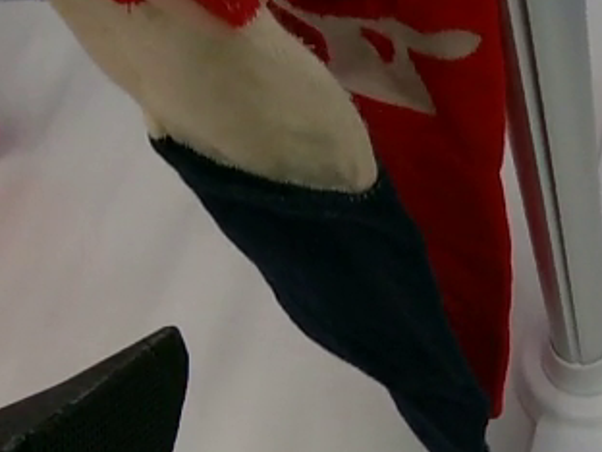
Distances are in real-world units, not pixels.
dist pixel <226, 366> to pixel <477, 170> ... 9.4 in
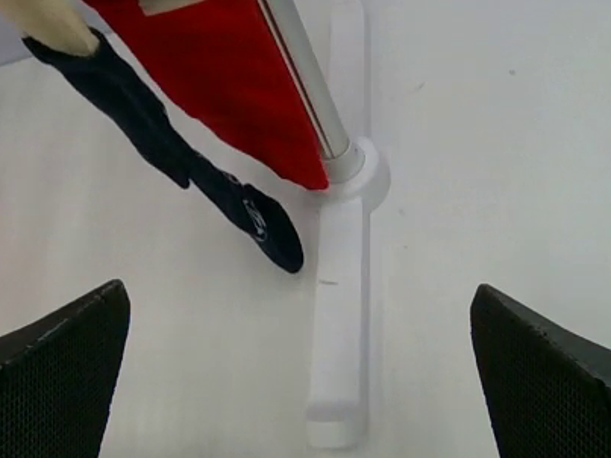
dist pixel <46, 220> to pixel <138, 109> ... 10.7 in
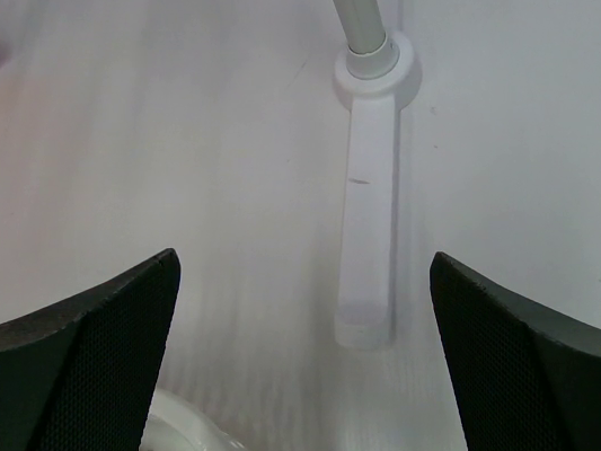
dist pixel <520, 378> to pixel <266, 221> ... 9.0 in
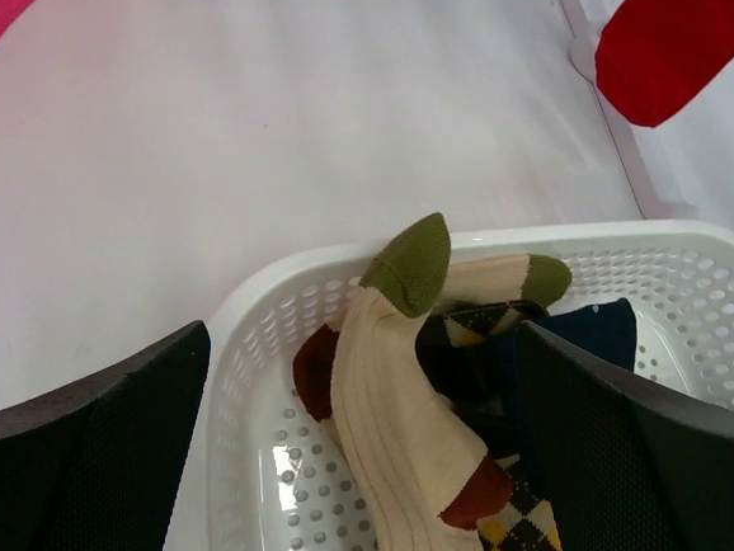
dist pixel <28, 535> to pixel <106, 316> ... 8.5 in
